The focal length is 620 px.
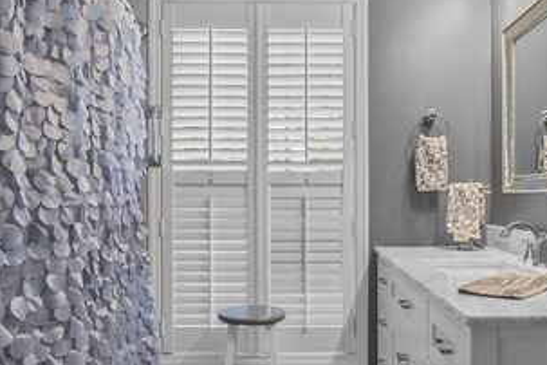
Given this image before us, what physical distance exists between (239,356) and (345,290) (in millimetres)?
611

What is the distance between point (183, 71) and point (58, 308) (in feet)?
5.31

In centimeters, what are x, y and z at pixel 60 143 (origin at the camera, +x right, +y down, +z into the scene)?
(-62, -11, 187)

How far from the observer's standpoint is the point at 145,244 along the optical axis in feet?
9.17

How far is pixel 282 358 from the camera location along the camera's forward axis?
3055 millimetres

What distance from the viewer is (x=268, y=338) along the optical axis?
276 cm

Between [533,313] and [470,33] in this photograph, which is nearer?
[533,313]

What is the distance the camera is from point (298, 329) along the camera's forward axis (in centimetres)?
305

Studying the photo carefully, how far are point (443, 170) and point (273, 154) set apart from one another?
2.74ft

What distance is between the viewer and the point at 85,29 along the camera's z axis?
207 cm

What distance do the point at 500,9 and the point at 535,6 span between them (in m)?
0.54

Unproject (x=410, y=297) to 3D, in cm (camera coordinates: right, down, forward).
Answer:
(47, 39, 207)

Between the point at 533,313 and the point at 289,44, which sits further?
the point at 289,44

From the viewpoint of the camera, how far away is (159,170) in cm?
310

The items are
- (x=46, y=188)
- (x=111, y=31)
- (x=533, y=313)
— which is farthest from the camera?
(x=111, y=31)

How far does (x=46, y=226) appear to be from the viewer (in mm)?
1753

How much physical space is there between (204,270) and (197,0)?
133cm

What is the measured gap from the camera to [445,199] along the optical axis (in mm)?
3036

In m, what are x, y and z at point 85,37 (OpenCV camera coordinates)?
(-0.61, -0.47, 2.07)

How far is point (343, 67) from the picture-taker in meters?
3.07

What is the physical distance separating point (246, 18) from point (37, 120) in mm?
1570

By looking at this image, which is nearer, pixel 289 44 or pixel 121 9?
pixel 121 9

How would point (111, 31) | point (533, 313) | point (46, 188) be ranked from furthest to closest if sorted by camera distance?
point (111, 31), point (46, 188), point (533, 313)
